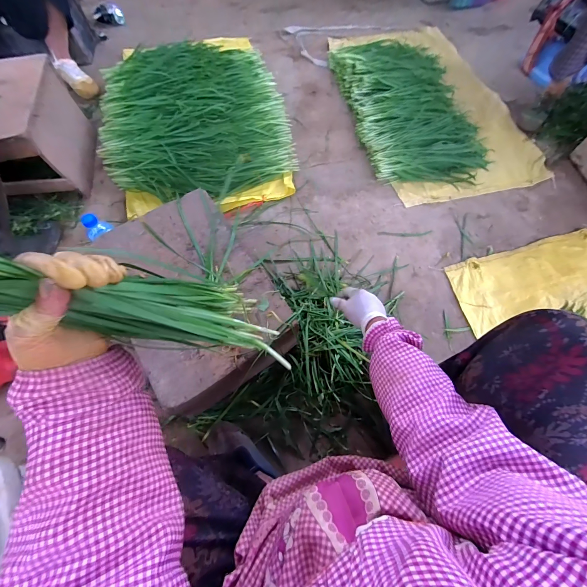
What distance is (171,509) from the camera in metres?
0.28

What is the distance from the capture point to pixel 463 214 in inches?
35.75

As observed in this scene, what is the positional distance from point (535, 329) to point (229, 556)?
440mm

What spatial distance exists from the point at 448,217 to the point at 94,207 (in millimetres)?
1169

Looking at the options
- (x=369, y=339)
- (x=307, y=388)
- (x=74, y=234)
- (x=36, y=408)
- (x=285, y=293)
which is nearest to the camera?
(x=36, y=408)

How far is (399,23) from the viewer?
137.6 cm

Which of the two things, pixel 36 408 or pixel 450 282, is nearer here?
pixel 36 408

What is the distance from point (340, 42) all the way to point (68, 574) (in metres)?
1.73

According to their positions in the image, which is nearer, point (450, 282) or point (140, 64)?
point (450, 282)

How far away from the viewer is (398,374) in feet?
1.29

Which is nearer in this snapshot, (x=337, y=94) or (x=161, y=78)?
(x=161, y=78)

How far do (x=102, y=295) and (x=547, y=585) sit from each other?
14.26 inches

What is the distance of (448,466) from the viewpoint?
0.29 m

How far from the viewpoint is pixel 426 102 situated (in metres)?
0.98

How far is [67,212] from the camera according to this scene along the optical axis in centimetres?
94.0

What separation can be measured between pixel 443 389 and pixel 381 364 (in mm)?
87

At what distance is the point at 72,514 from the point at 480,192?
1.19m

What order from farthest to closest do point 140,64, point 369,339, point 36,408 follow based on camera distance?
point 140,64, point 369,339, point 36,408

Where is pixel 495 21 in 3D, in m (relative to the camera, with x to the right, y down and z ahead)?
(0.919, -1.237, 1.269)

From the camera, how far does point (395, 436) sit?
0.38 m

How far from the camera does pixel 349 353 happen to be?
0.70 m

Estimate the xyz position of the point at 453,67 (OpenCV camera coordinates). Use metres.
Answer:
(0.662, -0.934, 1.153)

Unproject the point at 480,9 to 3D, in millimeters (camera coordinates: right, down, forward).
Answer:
(889, -1354, 1329)
